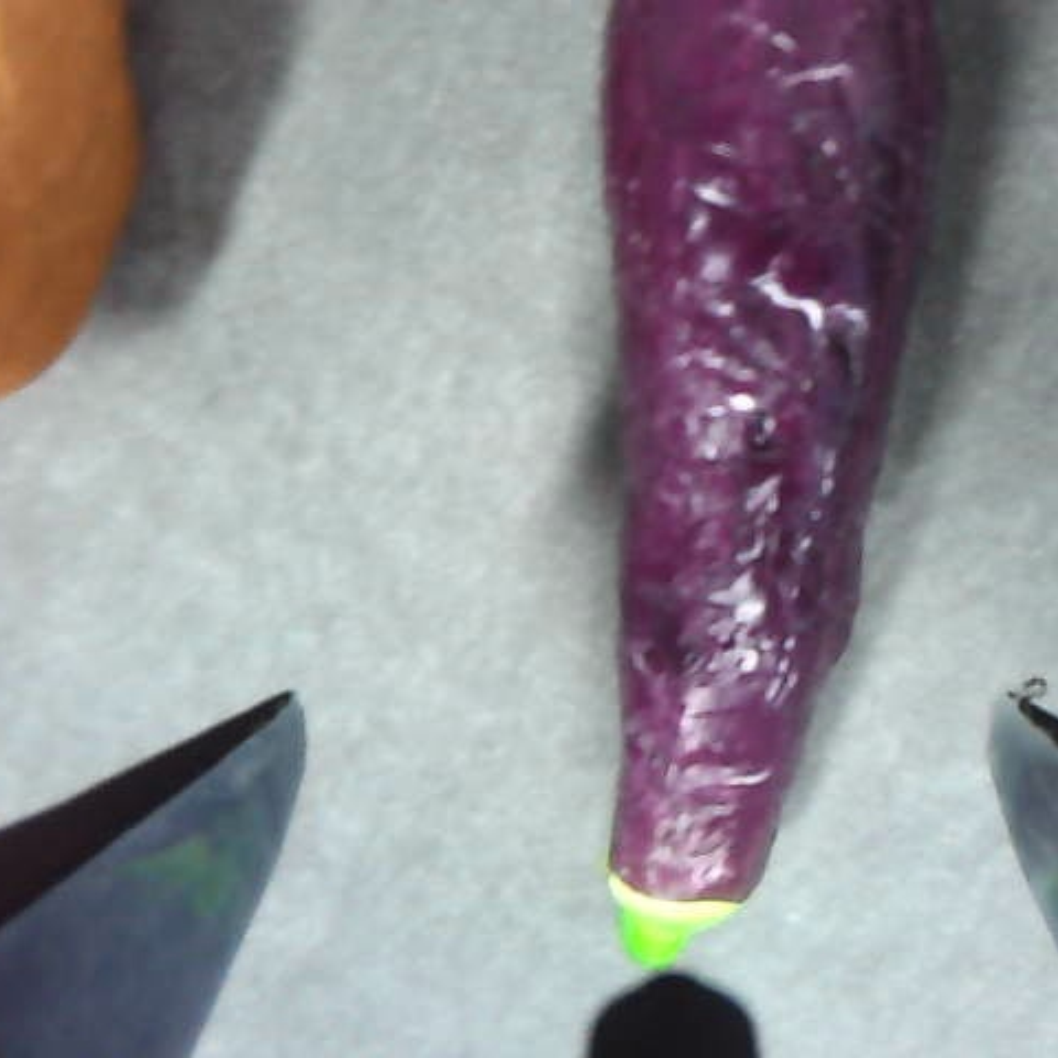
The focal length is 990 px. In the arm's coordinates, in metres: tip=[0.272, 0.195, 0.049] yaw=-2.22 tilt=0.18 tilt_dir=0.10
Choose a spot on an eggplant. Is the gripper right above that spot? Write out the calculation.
Eggplant: at (770, 126)
Spot straight below the gripper: (664, 694)
Error right in the picture ≈ 0.012 m
Error up in the picture ≈ 0.075 m
Picture right, in the arm's axes = (cos(yaw), sin(yaw)) = (cos(-2.22), sin(-2.22)) = (-0.605, -0.797)
Picture up, in the arm's axes = (-sin(yaw), cos(yaw)) = (0.797, -0.605)
Move = error right × picture right + error up × picture up = 0.012 × (-0.605, -0.797) + 0.075 × (0.797, -0.605) = (0.053, -0.055) m
Target = tip + move = (0.272, 0.195) + (0.053, -0.055) = (0.325, 0.140) m
Length of the move = √(0.053² + (-0.055)²) = 0.076 m
Lined up (within 0.02 m)? 0.076 ≥ 0.02, so no
